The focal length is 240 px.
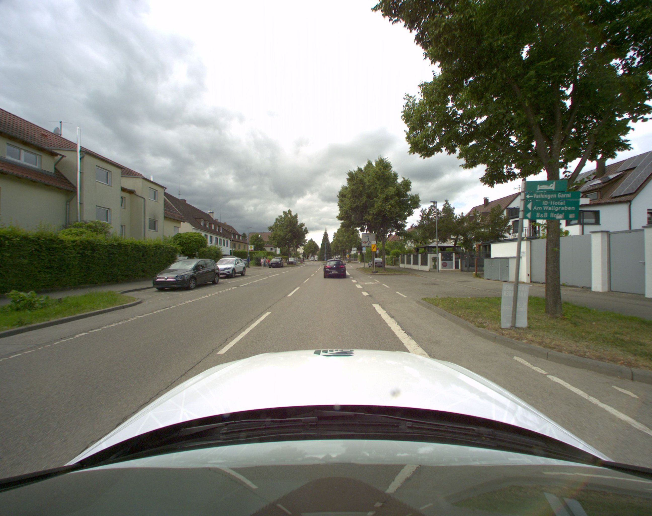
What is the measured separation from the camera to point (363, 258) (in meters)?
66.2

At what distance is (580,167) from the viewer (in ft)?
16.2

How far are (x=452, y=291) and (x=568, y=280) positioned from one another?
4.89m

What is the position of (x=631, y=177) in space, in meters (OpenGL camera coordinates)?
(27.48, 7.09, -22.25)

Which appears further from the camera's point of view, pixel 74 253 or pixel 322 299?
pixel 74 253

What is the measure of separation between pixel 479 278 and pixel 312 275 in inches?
495

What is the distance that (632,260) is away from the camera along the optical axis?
8164 millimetres

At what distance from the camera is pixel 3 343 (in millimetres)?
4511

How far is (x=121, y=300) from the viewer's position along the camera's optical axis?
8438 millimetres

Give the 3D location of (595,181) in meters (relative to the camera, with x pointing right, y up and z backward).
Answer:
(28.18, 7.87, -26.01)

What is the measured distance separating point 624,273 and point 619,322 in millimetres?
5602

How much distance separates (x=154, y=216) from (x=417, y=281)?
23.7m

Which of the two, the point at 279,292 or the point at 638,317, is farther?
the point at 279,292

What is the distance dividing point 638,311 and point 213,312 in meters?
10.8

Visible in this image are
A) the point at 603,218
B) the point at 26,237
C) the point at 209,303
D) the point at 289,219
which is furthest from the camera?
the point at 289,219

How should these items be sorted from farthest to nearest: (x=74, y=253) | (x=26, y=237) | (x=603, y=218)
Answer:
(x=603, y=218)
(x=74, y=253)
(x=26, y=237)

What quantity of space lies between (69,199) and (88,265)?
7389 mm

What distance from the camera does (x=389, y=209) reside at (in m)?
20.7

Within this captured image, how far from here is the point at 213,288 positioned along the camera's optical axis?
12515 mm

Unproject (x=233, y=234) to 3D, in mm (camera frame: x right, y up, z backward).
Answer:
(-28016, 6212, -70014)

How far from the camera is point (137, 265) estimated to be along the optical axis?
50.5 ft

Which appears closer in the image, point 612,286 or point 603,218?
point 612,286

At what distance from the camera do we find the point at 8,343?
4564 millimetres
